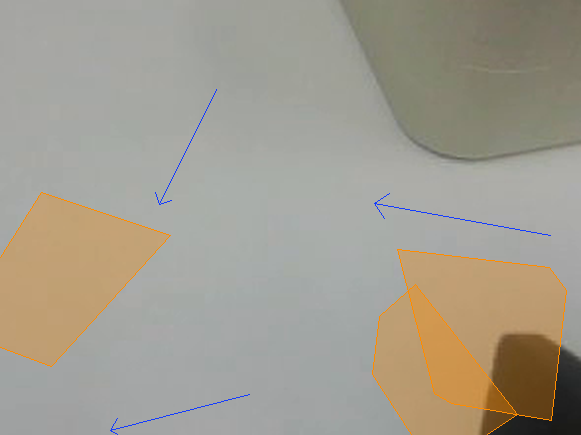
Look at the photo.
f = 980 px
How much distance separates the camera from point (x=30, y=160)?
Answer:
Approximately 43.9 cm
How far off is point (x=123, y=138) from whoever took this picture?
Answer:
Approximately 45.1 cm
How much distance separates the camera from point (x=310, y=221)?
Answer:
Approximately 43.4 cm
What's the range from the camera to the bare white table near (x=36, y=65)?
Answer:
Approximately 47.2 cm
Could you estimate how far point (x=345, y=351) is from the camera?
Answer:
Approximately 40.0 cm
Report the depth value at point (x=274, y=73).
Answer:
Approximately 48.2 cm
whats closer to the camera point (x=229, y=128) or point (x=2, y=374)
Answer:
Point (x=2, y=374)
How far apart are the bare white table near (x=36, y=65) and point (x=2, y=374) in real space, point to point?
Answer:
Approximately 16.5 cm
